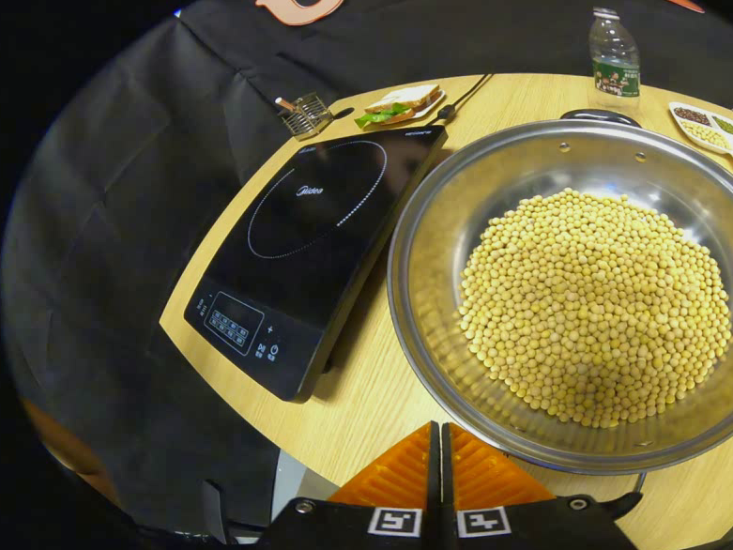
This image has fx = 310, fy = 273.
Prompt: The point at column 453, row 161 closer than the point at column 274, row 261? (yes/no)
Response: Yes.

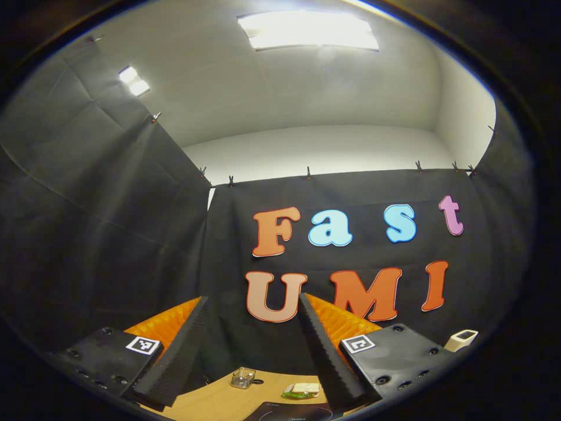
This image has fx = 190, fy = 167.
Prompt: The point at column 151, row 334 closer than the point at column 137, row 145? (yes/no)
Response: Yes.

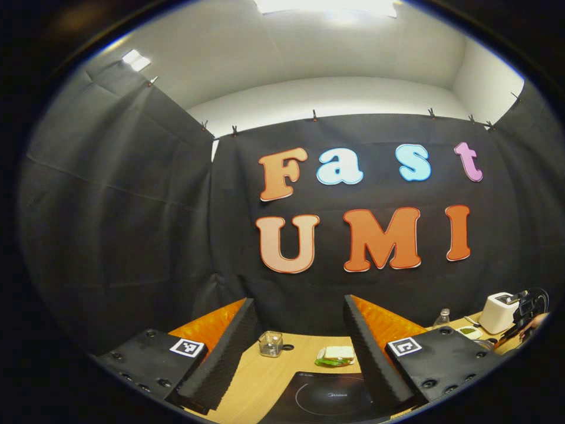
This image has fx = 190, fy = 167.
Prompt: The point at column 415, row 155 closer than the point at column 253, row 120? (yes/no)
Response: Yes.

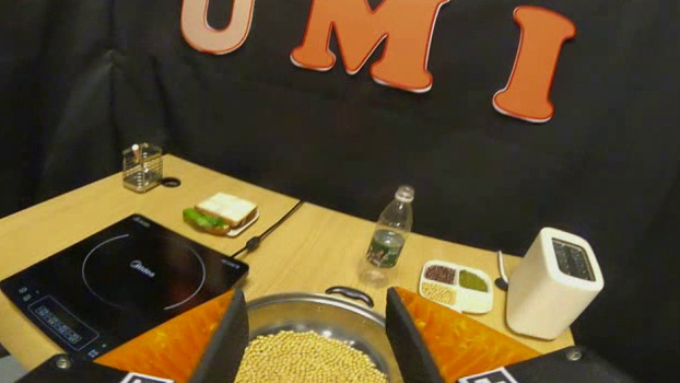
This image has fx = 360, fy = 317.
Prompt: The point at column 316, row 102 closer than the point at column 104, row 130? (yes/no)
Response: Yes.

